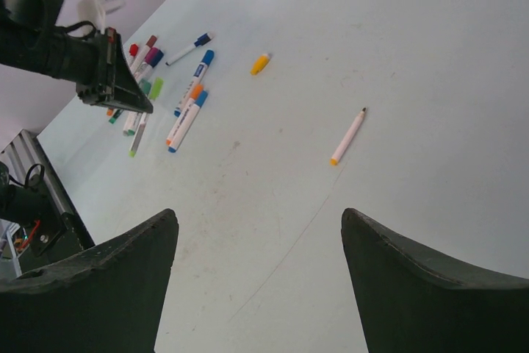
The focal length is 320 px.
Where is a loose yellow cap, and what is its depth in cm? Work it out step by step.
Location: (260, 64)
Edges: (251, 72), (269, 55)
Size in pixels = √((269 - 251)² + (72 - 55)²) = 25 px
Physical size ≈ 4.2 cm
Distance = focal length × physical size / size in pixels = 320 × 4.2 / 25 = 53.8 cm
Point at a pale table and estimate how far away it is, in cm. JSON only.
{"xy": [424, 110], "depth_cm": 37.6}
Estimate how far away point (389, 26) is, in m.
0.45
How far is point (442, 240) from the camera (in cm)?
31.0
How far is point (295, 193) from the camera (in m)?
0.40
